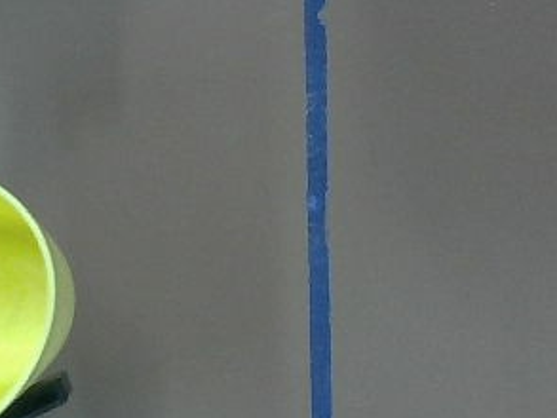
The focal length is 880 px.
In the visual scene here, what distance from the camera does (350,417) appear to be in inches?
16.15

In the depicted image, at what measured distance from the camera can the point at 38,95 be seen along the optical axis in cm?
43.1

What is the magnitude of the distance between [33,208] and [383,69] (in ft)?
0.646

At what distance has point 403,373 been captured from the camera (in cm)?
39.6

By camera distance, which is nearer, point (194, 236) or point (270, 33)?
point (270, 33)

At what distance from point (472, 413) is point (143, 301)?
0.162 m

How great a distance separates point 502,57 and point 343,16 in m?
0.067

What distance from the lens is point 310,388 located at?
414mm

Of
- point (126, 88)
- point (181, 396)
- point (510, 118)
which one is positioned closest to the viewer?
point (510, 118)

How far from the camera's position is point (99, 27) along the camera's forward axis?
1.345 feet

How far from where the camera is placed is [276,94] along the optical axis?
387mm

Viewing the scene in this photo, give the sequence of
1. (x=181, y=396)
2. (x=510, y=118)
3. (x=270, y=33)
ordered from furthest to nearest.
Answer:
(x=181, y=396) → (x=270, y=33) → (x=510, y=118)

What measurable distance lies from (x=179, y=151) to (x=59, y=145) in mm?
68

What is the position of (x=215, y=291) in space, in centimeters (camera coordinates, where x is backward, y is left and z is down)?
(-42.0, 3.0, 3.9)

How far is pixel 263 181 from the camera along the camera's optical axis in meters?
0.398

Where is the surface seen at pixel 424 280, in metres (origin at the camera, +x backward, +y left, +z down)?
(-0.383, -0.062, 0.030)

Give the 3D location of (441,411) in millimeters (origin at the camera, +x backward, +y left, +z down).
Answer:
(-394, -70, 87)

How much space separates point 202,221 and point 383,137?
0.096 meters

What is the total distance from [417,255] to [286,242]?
0.059 m

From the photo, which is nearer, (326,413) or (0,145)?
(326,413)

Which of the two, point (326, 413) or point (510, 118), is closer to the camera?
point (510, 118)

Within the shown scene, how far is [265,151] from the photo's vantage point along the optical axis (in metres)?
0.395

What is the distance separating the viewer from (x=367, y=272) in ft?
1.282
